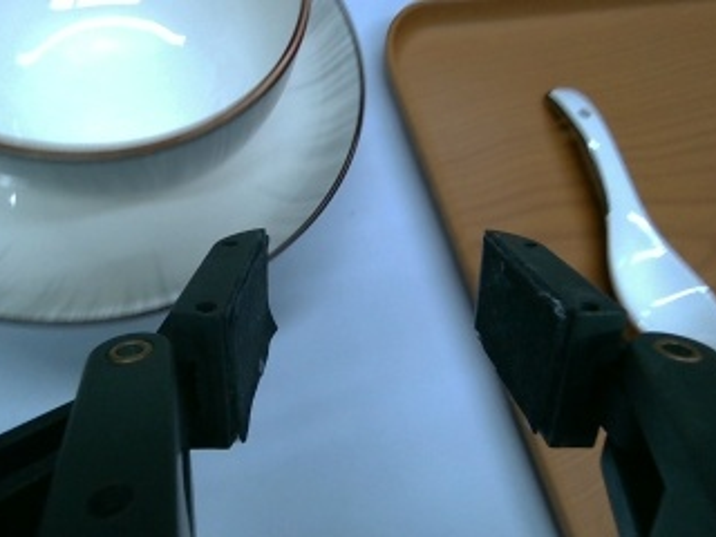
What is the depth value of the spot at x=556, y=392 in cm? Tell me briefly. Around 8 cm.
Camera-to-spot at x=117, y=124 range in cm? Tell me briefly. Somewhere near 17 cm.
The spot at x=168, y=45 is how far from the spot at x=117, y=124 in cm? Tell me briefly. Looks like 4 cm.
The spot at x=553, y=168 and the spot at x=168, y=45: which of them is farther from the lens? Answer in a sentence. It would be the spot at x=553, y=168.
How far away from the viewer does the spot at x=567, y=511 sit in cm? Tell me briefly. Roughly 17 cm from the viewpoint.
